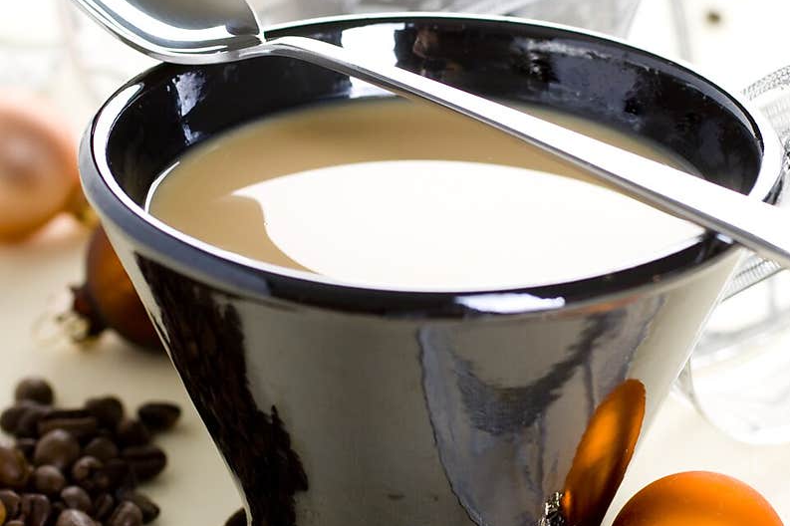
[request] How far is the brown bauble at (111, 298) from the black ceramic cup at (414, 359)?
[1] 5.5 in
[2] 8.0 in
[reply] [1] 5.5 in
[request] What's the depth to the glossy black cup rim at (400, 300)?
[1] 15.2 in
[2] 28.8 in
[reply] [1] 15.2 in
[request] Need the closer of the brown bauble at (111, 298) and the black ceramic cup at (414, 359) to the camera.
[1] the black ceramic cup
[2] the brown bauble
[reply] [1] the black ceramic cup
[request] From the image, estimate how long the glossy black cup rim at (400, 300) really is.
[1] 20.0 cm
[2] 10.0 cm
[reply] [2] 10.0 cm
